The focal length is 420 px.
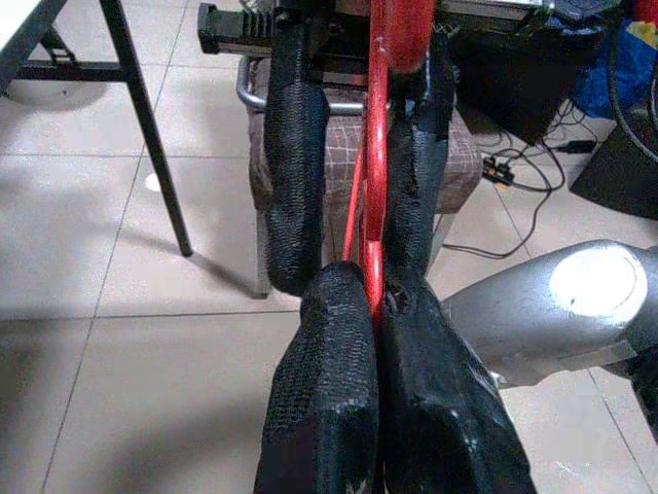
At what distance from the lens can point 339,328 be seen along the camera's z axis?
6.8 cm

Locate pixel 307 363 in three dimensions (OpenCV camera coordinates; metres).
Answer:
(-0.003, 0.018, 0.064)

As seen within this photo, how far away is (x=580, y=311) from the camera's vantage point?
0.274 meters

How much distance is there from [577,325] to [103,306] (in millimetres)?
915

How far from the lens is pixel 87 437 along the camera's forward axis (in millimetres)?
776

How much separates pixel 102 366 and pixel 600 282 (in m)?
0.883

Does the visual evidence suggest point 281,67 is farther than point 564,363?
No

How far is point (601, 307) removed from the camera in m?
0.268

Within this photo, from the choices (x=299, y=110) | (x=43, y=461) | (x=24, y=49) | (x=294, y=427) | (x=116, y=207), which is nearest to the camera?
(x=294, y=427)

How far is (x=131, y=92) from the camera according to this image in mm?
691

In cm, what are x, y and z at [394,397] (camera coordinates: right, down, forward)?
(1.0, 2.2, 6.3)

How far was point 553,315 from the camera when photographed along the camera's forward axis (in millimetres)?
283

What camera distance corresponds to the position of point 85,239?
995 millimetres

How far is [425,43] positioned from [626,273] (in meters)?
0.259

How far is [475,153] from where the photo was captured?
72.5cm

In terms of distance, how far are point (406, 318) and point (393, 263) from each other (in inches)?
1.27

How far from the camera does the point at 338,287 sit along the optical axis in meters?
0.077

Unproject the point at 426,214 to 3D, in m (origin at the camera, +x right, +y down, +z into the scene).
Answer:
(0.024, -0.009, 0.106)

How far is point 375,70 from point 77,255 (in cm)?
106.8

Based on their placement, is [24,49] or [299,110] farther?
[24,49]

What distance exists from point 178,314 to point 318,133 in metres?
0.877

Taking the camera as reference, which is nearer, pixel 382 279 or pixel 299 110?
pixel 382 279

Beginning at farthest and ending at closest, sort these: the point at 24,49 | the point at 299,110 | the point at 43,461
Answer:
the point at 43,461 > the point at 24,49 > the point at 299,110
